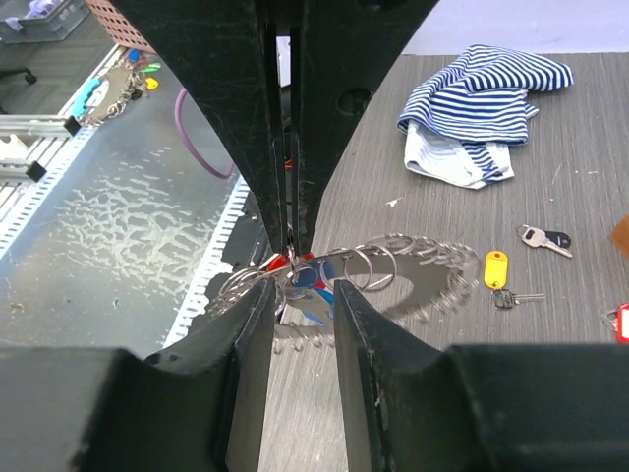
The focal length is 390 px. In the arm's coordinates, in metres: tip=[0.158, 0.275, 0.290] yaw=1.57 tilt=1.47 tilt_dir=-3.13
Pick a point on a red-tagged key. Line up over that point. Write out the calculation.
Red-tagged key: pixel (280, 261)
Where the gripper would land: (303, 286)
Error right in the picture ~ -0.011 m
Error up in the picture ~ 0.015 m
Picture right, in the arm's axes = (cos(yaw), sin(yaw)) = (cos(1.57), sin(1.57)) = (0.001, 1.000)
Picture up, in the arm's axes = (-sin(yaw), cos(yaw)) = (-1.000, 0.001)
Move = error right * picture right + error up * picture up = -0.011 * (0.001, 1.000) + 0.015 * (-1.000, 0.001) = (-0.015, -0.011) m
Target = tip + move = (0.158, 0.275) + (-0.015, -0.011) = (0.143, 0.264) m
Length of the move = sqrt((-0.015)**2 + (-0.011)**2) = 0.019 m
Lined up before moving (within 0.02 m)? 0.019 < 0.02, so yes
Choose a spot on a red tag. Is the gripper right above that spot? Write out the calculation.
Red tag: pixel (623, 310)
Where the gripper would land: (303, 286)
Error right in the picture ~ 0.279 m
Error up in the picture ~ 0.086 m (as if seen from straight overhead; perspective puts the point's pixel below the landing spot)
Picture right, in the arm's axes = (cos(yaw), sin(yaw)) = (cos(1.57), sin(1.57)) = (0.001, 1.000)
Picture up, in the arm's axes = (-sin(yaw), cos(yaw)) = (-1.000, 0.001)
Move = error right * picture right + error up * picture up = 0.279 * (0.001, 1.000) + 0.086 * (-1.000, 0.001) = (-0.086, 0.279) m
Target = tip + move = (0.158, 0.275) + (-0.086, 0.279) = (0.072, 0.554) m
Length of the move = sqrt((-0.086)**2 + 0.279**2) = 0.292 m
Lined up (within 0.02 m)? 0.292 >= 0.02, so no
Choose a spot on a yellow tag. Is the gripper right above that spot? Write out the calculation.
Yellow tag: pixel (496, 263)
Where the gripper would land: (303, 286)
Error right in the picture ~ 0.177 m
Error up in the picture ~ 0.153 m
Picture right, in the arm's axes = (cos(yaw), sin(yaw)) = (cos(1.57), sin(1.57)) = (0.001, 1.000)
Picture up, in the arm's axes = (-sin(yaw), cos(yaw)) = (-1.000, 0.001)
Move = error right * picture right + error up * picture up = 0.177 * (0.001, 1.000) + 0.153 * (-1.000, 0.001) = (-0.153, 0.177) m
Target = tip + move = (0.158, 0.275) + (-0.153, 0.177) = (0.005, 0.452) m
Length of the move = sqrt((-0.153)**2 + 0.177**2) = 0.234 m
Lined up (within 0.02 m)? 0.234 >= 0.02, so no
